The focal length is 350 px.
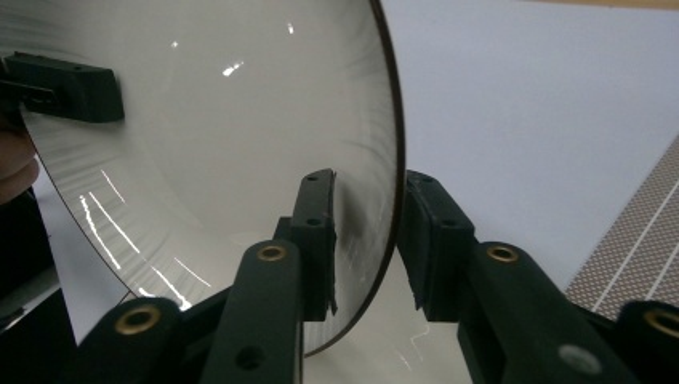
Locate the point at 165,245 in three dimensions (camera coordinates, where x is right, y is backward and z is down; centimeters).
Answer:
(-8.6, -17.3, 2.7)

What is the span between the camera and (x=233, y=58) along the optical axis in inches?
5.18

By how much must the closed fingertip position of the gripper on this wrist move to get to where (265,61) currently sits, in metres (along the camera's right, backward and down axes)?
(-0.034, -0.008, -0.052)

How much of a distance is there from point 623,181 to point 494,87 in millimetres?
122

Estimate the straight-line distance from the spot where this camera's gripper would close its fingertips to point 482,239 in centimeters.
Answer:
10.1

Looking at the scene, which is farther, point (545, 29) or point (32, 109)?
point (545, 29)

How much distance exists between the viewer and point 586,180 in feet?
0.644

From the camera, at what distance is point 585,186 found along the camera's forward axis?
194 millimetres

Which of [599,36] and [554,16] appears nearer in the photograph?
[599,36]

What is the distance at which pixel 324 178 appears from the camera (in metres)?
0.099

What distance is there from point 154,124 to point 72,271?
5.44 inches

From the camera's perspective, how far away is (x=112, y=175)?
17.5 cm

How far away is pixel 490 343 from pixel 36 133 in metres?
0.203

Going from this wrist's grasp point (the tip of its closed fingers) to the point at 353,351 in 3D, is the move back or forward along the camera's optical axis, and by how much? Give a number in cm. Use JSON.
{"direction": "forward", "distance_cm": 4.3}

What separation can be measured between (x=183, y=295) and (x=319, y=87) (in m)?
0.124

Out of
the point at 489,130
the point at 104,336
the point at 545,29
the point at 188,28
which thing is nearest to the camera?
the point at 104,336

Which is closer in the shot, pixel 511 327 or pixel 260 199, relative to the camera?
pixel 511 327

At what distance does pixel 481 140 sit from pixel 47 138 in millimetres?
247

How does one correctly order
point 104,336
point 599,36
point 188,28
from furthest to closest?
point 599,36 → point 188,28 → point 104,336

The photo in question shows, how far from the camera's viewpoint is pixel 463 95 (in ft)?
0.917

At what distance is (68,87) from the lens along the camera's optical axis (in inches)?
5.42

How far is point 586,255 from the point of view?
0.167m

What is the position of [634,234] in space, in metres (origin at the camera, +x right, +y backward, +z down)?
(0.144, -0.168, 0.021)

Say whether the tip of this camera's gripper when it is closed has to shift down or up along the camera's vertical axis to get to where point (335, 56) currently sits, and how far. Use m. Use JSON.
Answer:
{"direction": "up", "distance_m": 0.043}

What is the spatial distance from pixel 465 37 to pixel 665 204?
0.781 ft

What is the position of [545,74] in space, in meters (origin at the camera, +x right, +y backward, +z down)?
(0.164, -0.275, -0.093)

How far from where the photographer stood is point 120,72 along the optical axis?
15.5 centimetres
